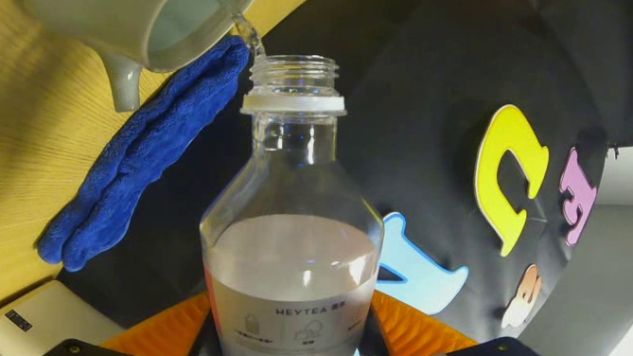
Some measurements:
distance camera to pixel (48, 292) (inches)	9
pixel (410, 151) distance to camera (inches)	19
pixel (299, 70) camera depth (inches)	3
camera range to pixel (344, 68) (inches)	18
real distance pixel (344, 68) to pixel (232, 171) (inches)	10
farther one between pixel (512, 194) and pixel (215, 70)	pixel (512, 194)
